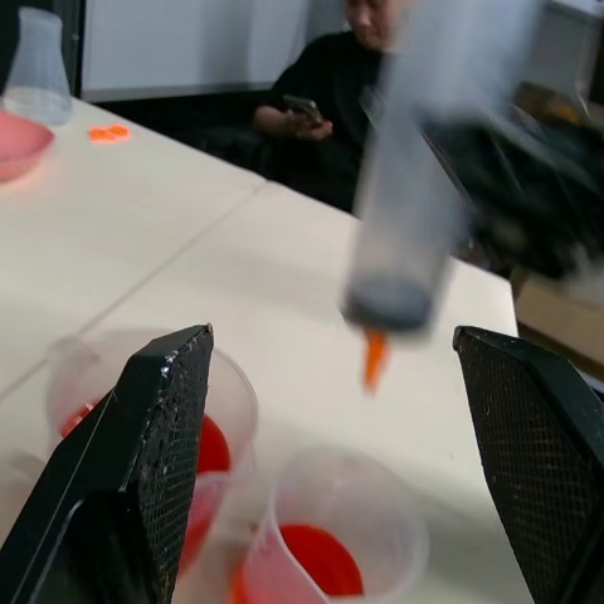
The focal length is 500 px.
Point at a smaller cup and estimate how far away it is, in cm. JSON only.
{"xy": [342, 535], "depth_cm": 27.5}
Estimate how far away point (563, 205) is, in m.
0.165
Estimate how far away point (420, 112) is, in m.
0.157
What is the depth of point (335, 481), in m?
0.271
